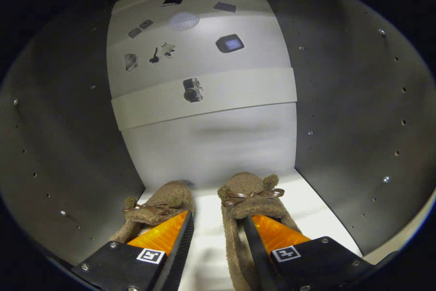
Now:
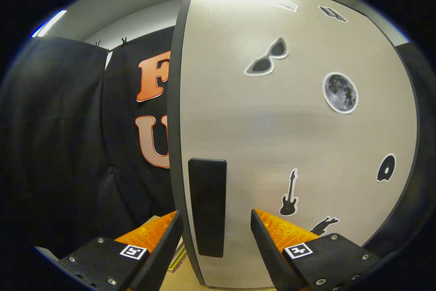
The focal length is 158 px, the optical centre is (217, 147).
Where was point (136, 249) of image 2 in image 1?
on the gripper
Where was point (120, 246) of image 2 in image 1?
on the gripper
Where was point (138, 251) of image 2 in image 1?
on the gripper
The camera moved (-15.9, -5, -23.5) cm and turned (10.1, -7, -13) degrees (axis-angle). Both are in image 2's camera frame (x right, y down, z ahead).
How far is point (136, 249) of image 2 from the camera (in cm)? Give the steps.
In image 1: it moves with the camera, so can't triangulate
Depth by eye ~ 6.5 cm
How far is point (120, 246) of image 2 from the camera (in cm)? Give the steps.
In image 1: it moves with the camera, so can't triangulate
Depth by eye ~ 6.3 cm
